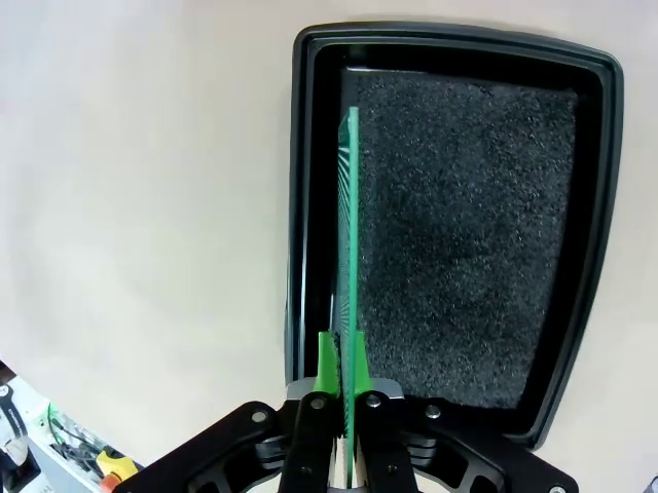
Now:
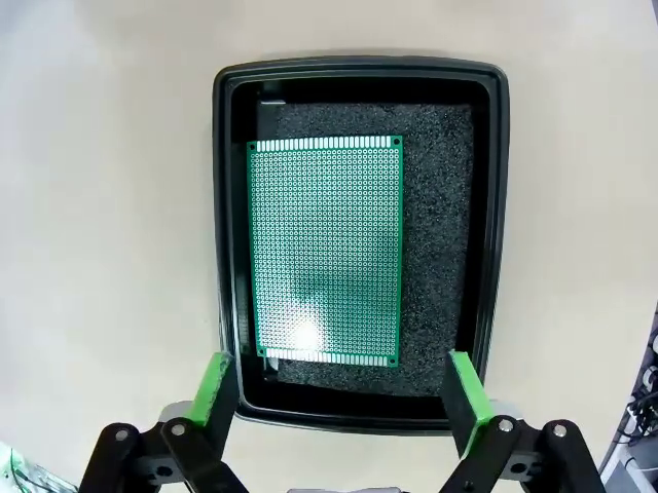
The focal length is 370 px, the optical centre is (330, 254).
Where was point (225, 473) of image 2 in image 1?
on the gripper
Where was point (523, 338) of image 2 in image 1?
[601, 357]
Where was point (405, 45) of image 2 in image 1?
[505, 21]
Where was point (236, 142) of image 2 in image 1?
[317, 110]
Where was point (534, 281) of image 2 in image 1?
[621, 297]
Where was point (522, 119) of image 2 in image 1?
[625, 116]
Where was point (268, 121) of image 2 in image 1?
[352, 91]
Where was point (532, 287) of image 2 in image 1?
[618, 302]
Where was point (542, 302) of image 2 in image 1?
[626, 320]
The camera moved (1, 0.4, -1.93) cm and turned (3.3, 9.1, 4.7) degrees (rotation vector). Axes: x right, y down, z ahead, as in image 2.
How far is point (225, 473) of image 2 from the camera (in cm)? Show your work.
Same point in image 1: it moves with the camera, so can't triangulate
Depth ≈ 8.2 cm
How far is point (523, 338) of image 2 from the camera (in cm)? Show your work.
Same point in image 1: (601, 357)
Lens distortion: too large to triangulate
Depth ≈ 19.0 cm
